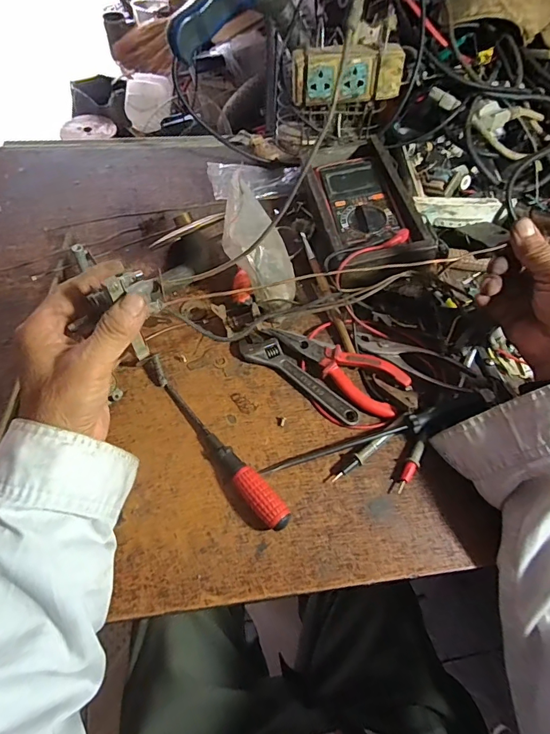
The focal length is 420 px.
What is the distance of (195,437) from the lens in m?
0.389

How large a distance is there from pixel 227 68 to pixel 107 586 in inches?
76.55

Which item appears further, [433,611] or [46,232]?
[433,611]

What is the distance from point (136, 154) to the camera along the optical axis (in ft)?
1.960

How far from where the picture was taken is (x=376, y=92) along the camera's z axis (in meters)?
0.532

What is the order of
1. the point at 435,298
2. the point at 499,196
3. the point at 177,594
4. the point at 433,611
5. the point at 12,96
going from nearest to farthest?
the point at 177,594
the point at 435,298
the point at 499,196
the point at 433,611
the point at 12,96

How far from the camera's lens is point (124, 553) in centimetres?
33.4

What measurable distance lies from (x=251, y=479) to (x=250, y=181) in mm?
417

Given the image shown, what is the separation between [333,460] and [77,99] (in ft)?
6.832

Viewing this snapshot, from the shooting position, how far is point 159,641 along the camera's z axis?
565mm

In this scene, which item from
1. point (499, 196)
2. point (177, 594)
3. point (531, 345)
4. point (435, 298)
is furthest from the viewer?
point (499, 196)

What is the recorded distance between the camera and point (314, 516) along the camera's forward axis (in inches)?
14.21

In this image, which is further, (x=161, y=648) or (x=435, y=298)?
(x=161, y=648)

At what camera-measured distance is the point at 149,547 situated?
33.8 cm

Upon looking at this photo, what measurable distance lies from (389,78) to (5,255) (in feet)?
1.658

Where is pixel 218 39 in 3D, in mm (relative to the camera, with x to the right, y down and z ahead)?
(-222, -1275, 1643)

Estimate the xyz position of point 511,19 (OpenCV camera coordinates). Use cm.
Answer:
(30.4, -44.6, 54.1)

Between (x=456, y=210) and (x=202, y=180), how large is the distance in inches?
13.26

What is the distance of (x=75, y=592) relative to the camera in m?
0.265

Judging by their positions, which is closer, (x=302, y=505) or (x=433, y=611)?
(x=302, y=505)

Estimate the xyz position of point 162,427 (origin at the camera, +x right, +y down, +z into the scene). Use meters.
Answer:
(-0.105, 0.056, 0.392)

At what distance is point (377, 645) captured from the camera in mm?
544

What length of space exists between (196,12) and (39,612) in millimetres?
570
